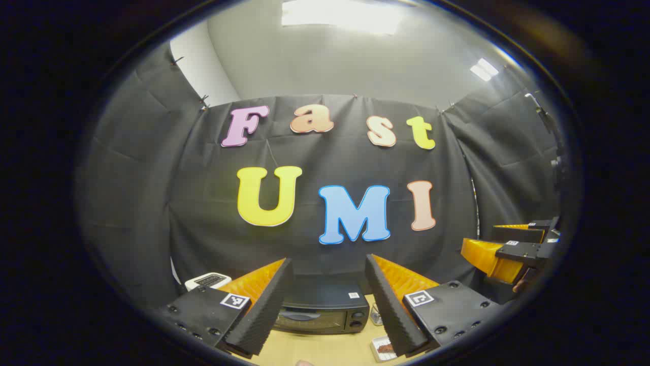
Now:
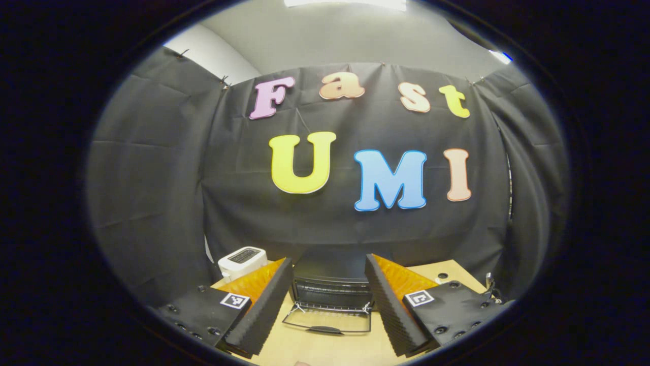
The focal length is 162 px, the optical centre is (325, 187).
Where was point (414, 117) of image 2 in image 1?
[379, 152]
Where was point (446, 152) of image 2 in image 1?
[409, 185]
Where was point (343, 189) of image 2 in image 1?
[308, 223]
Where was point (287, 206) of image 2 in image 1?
[252, 237]
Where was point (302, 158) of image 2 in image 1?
[268, 192]
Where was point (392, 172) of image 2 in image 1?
[356, 207]
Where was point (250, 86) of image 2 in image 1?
[226, 111]
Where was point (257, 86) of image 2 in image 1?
[232, 112]
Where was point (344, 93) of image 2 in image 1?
[314, 127]
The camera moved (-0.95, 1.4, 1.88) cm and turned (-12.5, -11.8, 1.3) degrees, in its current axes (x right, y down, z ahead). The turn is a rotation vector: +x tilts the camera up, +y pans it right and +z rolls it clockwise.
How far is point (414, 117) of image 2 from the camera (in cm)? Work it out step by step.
Same point in image 1: (379, 152)
Lens distortion: too large to triangulate
Estimated depth ≈ 68.8 cm
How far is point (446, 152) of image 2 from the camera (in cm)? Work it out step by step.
Same point in image 1: (409, 185)
Lens distortion: too large to triangulate
Estimated depth ≈ 66.3 cm
